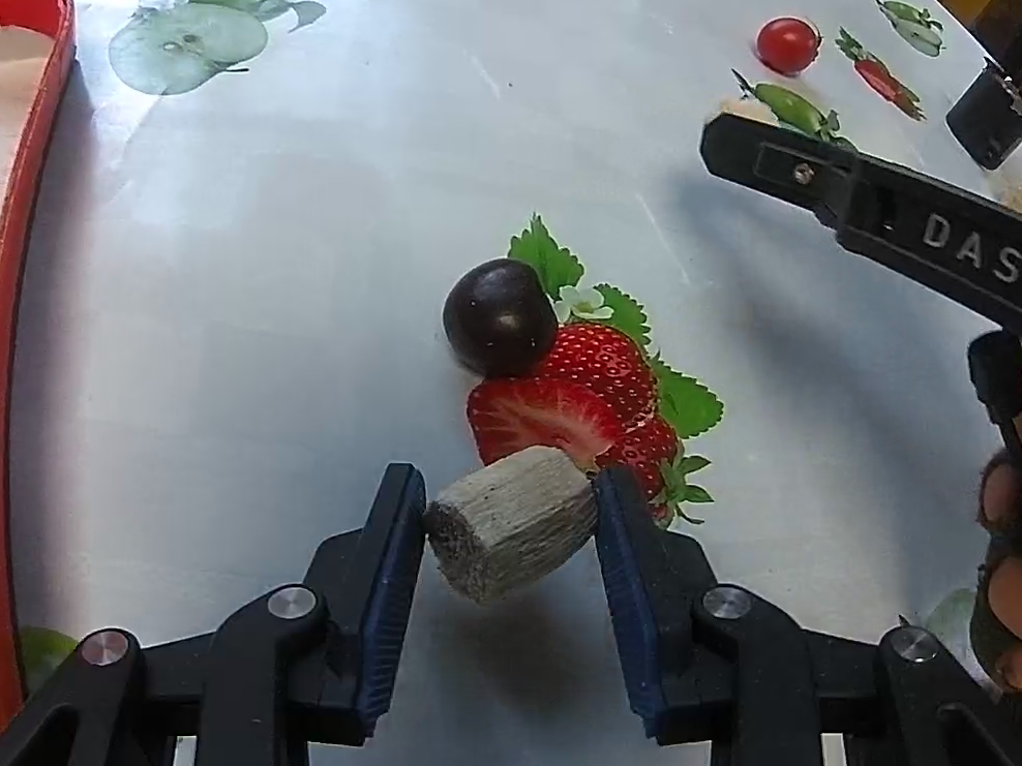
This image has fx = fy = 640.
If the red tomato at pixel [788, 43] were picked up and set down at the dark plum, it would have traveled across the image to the left.
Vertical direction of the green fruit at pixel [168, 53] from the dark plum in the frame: up
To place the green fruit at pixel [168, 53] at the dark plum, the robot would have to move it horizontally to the right in the image.
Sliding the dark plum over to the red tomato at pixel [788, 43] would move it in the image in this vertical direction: up.
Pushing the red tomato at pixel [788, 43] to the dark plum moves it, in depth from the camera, closer
